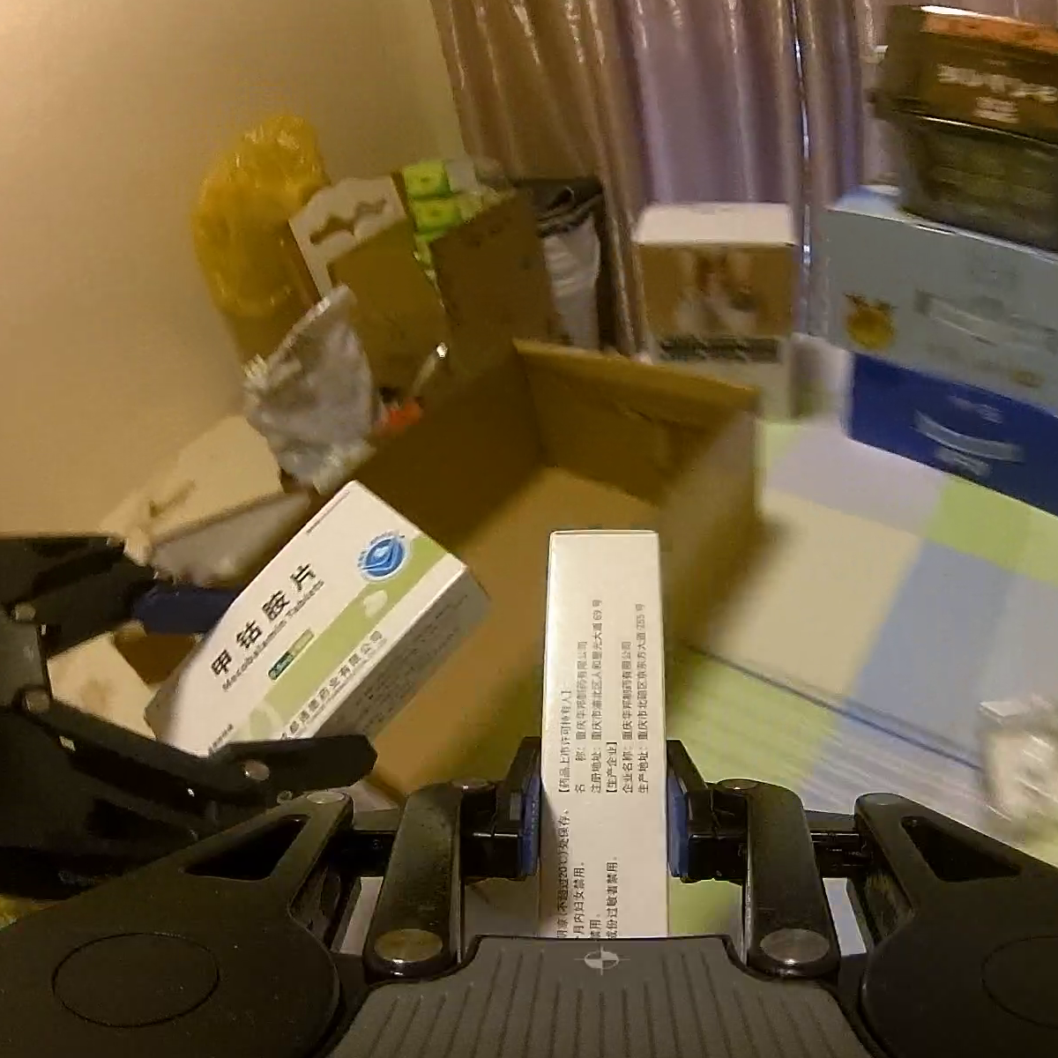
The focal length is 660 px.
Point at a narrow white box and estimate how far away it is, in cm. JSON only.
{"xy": [604, 642], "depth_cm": 12.9}
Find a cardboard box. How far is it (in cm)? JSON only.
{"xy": [717, 264], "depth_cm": 48.5}
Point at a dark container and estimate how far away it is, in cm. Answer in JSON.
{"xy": [1001, 113], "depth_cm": 28.3}
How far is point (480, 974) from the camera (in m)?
0.05
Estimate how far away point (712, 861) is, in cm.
9.7
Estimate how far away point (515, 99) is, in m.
1.45
